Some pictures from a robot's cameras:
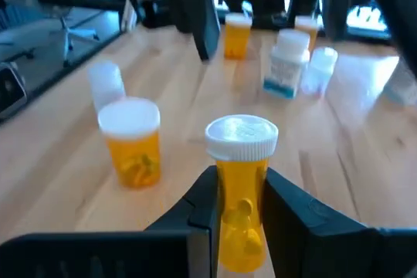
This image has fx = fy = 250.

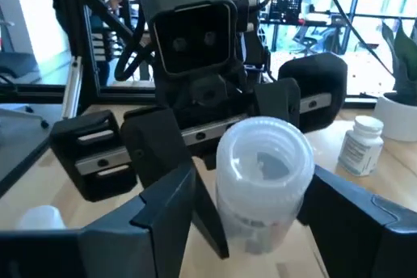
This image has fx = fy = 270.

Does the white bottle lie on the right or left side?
right
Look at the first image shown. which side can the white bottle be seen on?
right
